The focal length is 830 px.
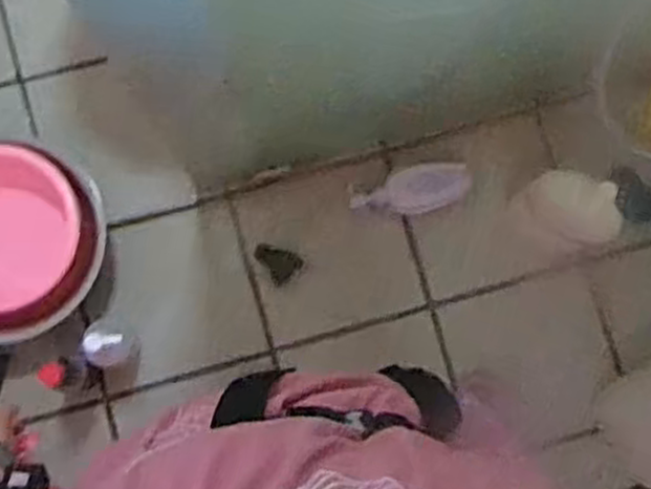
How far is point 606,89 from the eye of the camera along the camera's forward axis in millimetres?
1459

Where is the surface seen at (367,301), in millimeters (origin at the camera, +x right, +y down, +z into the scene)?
(79, 107, 1561)

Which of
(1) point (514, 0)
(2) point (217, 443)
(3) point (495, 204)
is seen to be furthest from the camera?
(3) point (495, 204)

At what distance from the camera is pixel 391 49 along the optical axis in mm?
1440

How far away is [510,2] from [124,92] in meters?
0.67

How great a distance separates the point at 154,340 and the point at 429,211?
1.868 ft

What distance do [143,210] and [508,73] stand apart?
0.70 metres

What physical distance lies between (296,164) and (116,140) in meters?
0.32

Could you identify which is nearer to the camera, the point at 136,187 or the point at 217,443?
the point at 217,443

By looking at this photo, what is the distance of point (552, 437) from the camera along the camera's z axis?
59.28 inches

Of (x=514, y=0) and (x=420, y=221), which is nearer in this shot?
(x=514, y=0)

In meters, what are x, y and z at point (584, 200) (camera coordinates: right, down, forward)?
(0.412, -0.069, 1.311)

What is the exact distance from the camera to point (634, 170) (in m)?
1.50

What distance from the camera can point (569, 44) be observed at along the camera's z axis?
143.7cm

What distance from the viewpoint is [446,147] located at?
153.8cm

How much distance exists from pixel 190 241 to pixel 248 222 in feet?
0.37

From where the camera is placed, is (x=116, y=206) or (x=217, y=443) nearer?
(x=217, y=443)

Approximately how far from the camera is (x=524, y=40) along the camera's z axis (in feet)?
4.73

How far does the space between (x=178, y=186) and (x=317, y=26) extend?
14.81 inches

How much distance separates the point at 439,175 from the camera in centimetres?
155.5

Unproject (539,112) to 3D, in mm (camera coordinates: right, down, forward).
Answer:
(391, -241, 1509)

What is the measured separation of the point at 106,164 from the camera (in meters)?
1.44

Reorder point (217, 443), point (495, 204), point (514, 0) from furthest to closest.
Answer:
point (495, 204), point (514, 0), point (217, 443)
